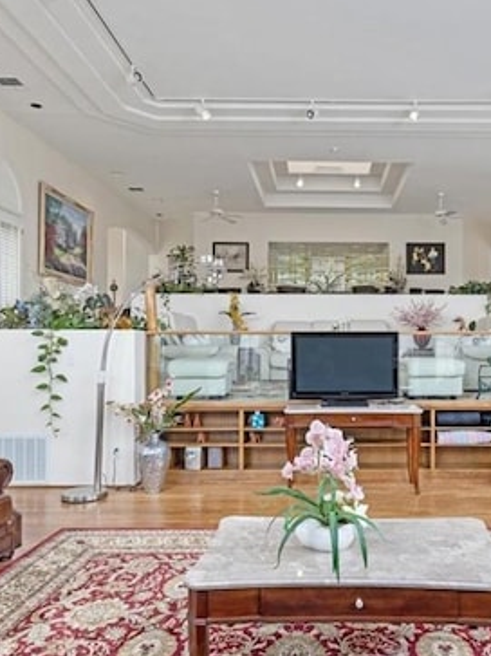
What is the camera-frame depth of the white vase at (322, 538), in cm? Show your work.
Edges: (294, 532), (355, 540)
Real size across the view ≈ 23.3 cm
Size in pixels = sqrt((355 - 294)^2 + (540 - 532)^2) = 62 px
Focal length ≈ 600 px
Distance = focal length * real size / size in pixels = 600 * 23.3 / 62 = 225.5 cm
